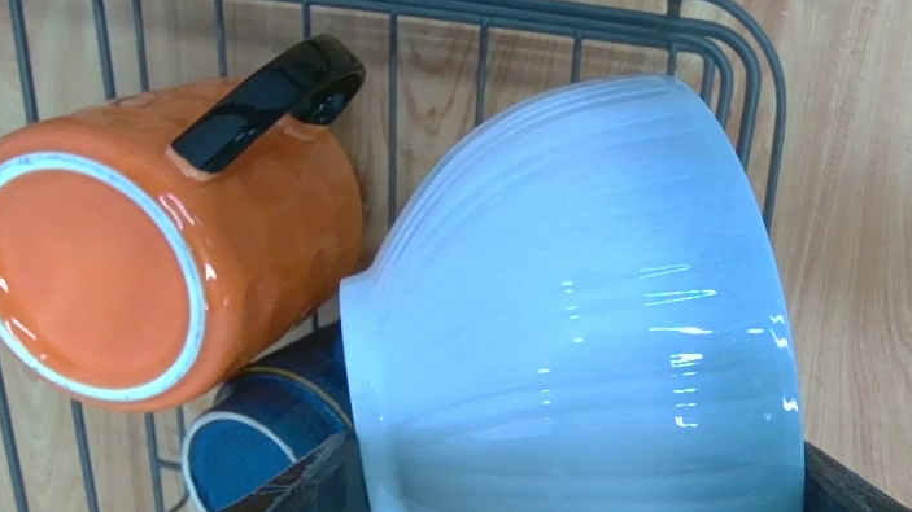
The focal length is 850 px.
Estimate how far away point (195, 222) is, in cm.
21.4
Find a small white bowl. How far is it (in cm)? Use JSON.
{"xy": [579, 390], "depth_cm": 12.4}
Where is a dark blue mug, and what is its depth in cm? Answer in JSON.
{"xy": [254, 438], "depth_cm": 24.2}
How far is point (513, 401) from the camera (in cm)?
12.7
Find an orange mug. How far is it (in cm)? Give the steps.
Pixel: (160, 244)
Edges: (141, 95), (229, 378)
Apparent size = √((229 − 141)² + (378 − 95)²) = 296 px
Physical size ≈ 8.2 cm
Distance from the camera = focal length × physical size / apparent size = 850 × 8.2 / 296 = 23.5 cm
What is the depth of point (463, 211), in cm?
14.0
